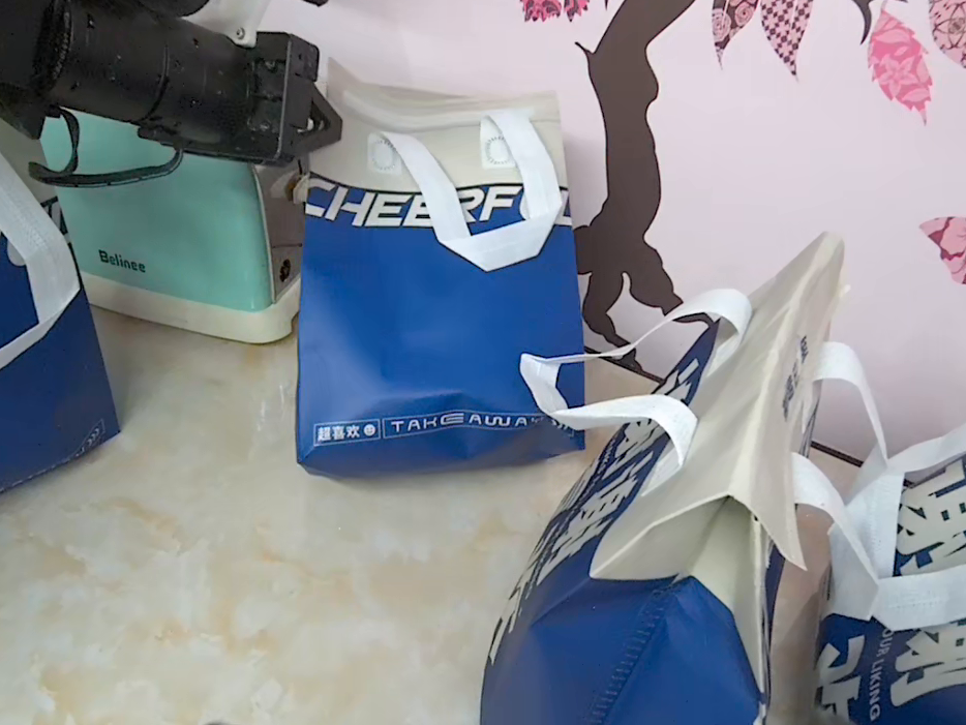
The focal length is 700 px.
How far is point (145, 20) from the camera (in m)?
0.339
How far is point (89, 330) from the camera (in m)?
0.475
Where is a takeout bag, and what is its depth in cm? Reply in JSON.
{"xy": [438, 225], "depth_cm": 49.2}
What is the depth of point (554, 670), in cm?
32.3
